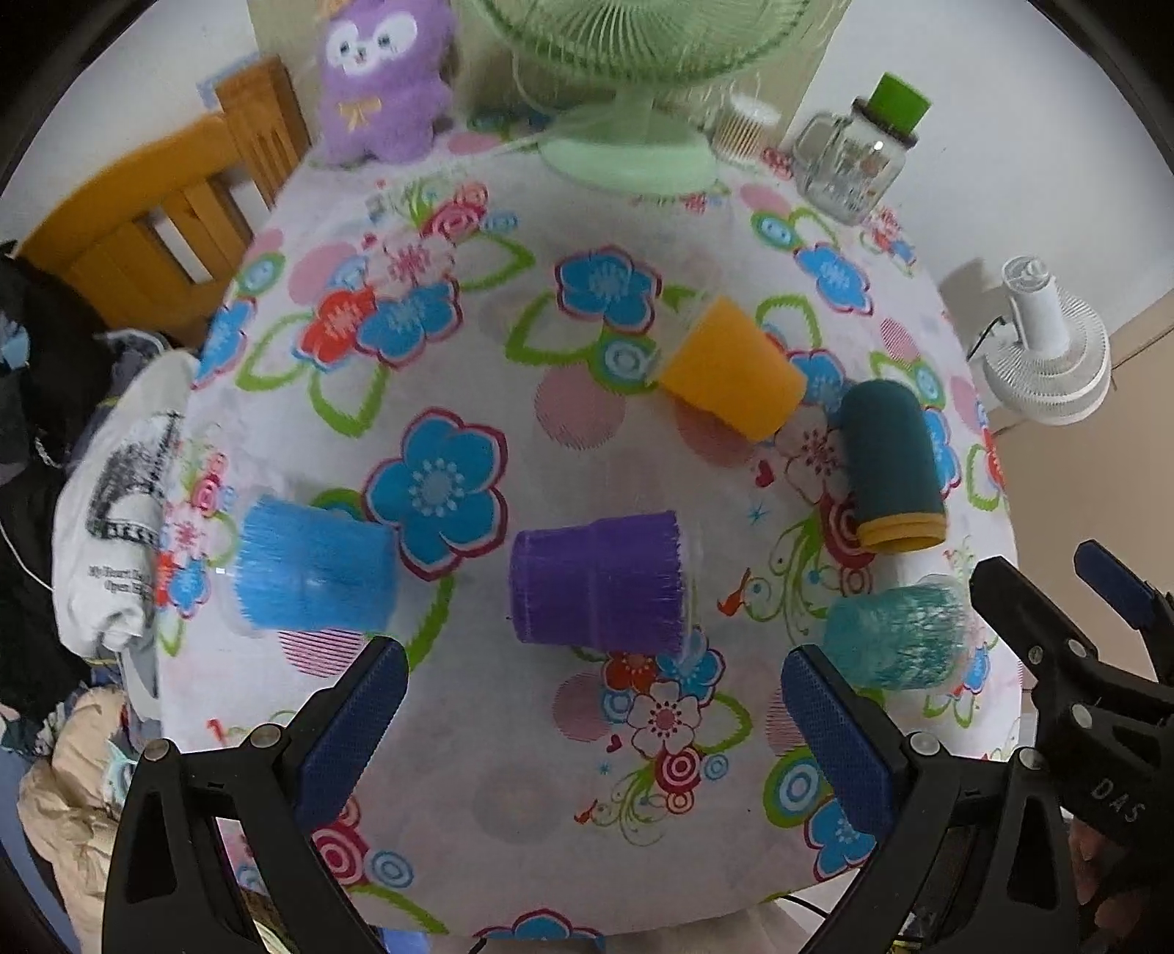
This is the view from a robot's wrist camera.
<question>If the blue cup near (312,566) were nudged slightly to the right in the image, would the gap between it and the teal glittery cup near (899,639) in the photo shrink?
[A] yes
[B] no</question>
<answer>[A]</answer>
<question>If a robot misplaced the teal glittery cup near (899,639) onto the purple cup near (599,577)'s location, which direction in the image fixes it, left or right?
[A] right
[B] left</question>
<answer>[A]</answer>
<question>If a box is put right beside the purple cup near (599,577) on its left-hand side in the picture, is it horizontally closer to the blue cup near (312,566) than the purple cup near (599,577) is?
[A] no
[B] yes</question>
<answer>[B]</answer>
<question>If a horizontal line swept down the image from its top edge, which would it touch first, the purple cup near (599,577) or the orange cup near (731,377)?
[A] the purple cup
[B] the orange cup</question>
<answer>[B]</answer>
